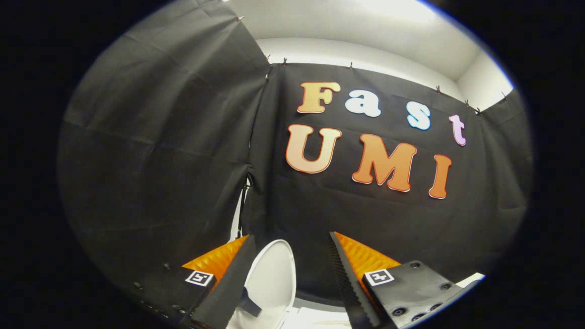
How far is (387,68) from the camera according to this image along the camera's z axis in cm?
104.6

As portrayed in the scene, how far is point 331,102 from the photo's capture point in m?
1.126

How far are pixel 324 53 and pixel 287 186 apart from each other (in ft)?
5.084

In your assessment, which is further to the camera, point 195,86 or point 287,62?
point 287,62

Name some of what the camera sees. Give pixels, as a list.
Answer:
- white ceiling [350, 23]
- white oval toilet lid [272, 279]

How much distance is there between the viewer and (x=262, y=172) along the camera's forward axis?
121.8 cm

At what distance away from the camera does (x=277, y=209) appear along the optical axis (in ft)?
3.796

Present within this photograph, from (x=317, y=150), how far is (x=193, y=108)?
2.739 feet

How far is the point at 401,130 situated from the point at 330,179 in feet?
2.123

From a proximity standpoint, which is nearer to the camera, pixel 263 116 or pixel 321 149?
pixel 321 149

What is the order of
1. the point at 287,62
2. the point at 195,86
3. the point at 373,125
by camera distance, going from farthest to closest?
the point at 287,62 > the point at 373,125 > the point at 195,86

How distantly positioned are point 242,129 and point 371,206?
3.509 feet

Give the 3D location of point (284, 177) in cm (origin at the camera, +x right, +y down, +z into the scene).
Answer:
(-6.0, 10.9, 116.0)

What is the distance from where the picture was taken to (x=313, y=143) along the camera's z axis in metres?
1.108

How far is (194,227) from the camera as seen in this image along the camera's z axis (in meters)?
0.779

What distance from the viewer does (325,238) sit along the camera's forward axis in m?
0.998

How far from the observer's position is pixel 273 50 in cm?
140.9

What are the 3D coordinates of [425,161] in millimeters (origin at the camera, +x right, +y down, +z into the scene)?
(892, -30, 812)
